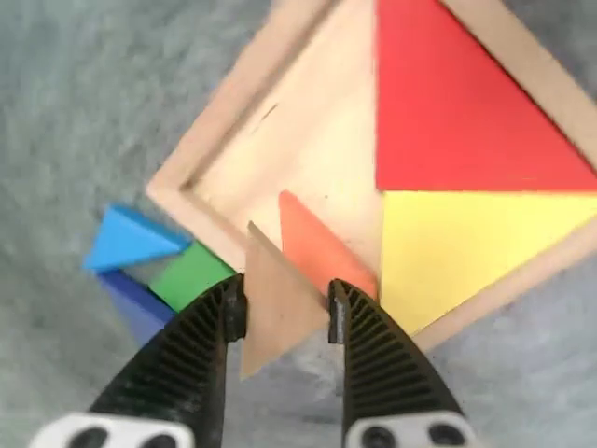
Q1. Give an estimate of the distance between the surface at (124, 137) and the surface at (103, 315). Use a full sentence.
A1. Between the surface at (124, 137) and the surface at (103, 315), the distance is 0.092 metres.

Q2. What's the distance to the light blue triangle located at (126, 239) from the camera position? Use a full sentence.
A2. The light blue triangle located at (126, 239) is at a depth of 0.169 metres.

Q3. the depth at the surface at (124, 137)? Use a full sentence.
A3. The camera depth at the surface at (124, 137) is 0.160 metres.

